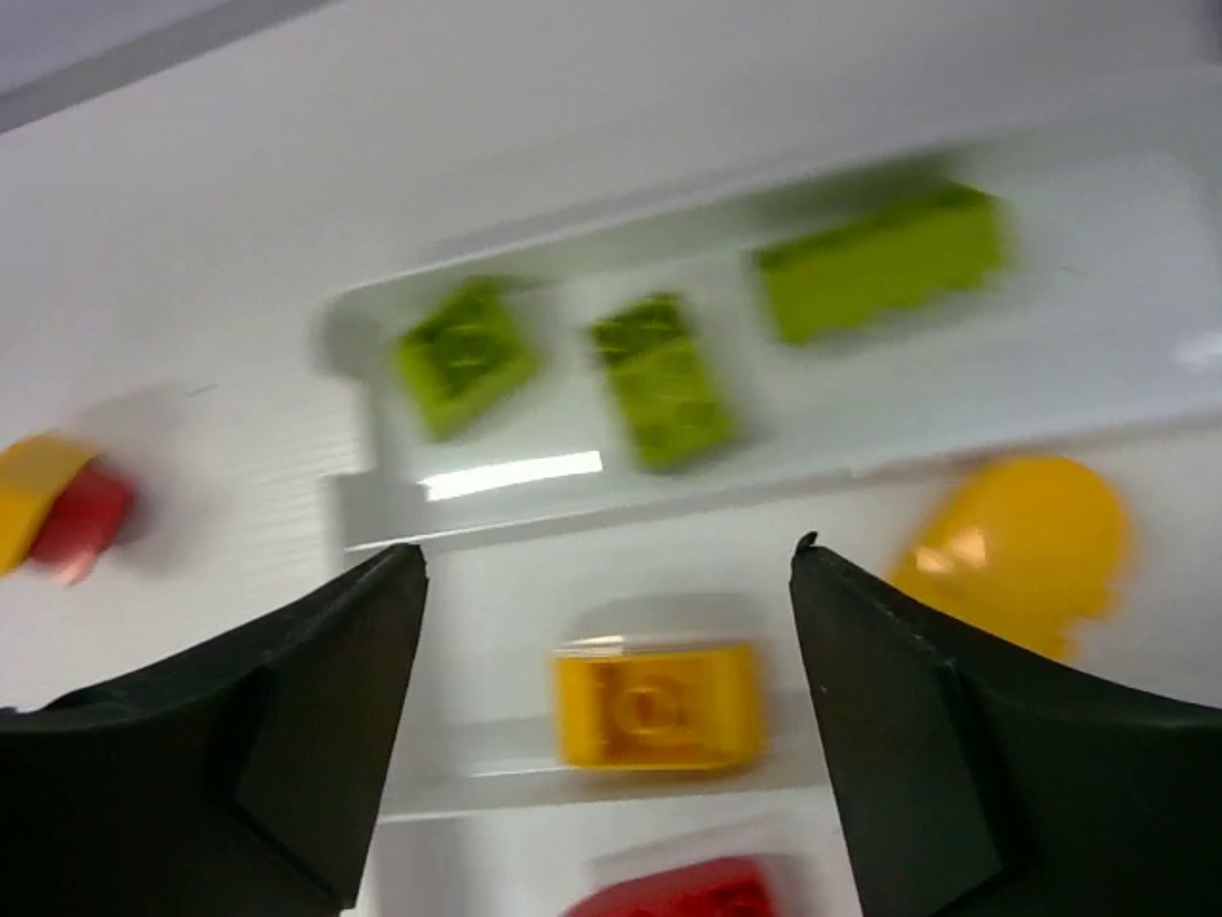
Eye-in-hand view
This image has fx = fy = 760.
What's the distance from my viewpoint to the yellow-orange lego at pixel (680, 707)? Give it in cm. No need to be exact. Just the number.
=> 21
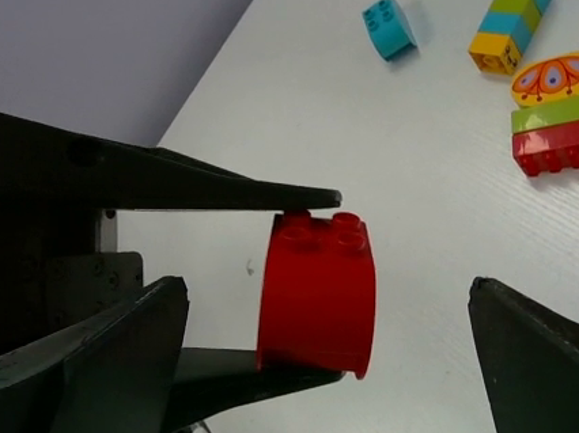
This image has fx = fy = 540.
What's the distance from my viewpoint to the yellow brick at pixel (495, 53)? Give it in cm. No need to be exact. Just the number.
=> 43
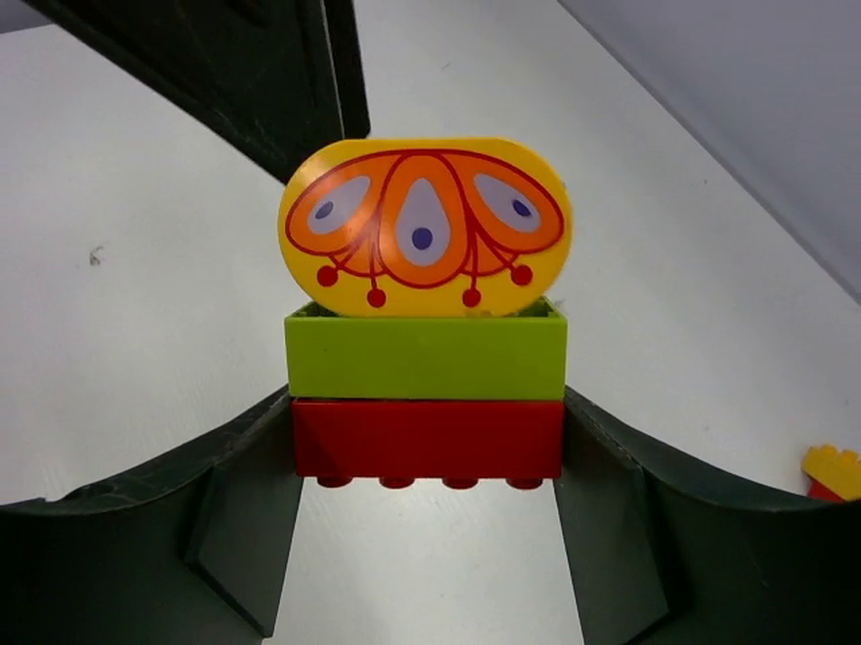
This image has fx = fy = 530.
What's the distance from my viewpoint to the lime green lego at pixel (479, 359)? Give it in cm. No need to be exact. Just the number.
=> 12
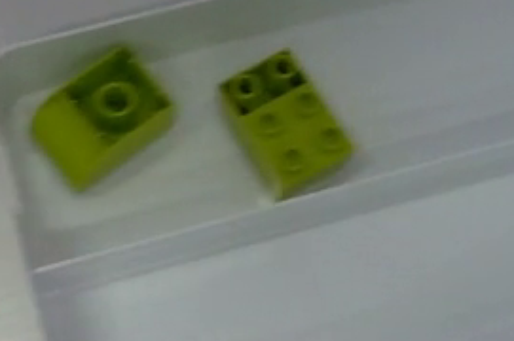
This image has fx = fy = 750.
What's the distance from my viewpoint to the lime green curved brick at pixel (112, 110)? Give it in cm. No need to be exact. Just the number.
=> 28
